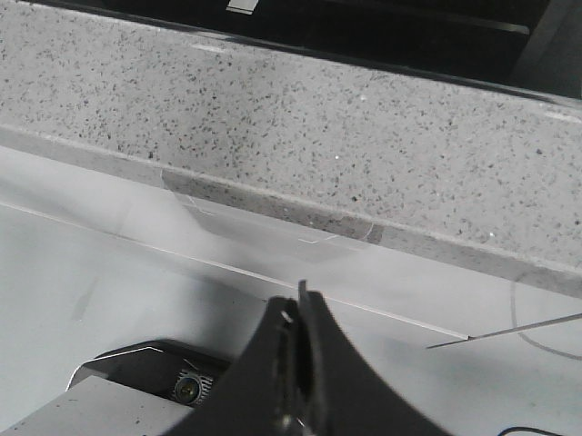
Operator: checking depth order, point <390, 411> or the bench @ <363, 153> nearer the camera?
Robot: point <390, 411>
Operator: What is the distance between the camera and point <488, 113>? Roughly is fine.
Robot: about 23 cm
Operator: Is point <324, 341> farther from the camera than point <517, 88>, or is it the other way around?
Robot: point <517, 88>
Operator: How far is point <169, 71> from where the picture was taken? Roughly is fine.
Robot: about 26 cm
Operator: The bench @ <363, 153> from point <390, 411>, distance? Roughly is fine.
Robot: about 18 cm
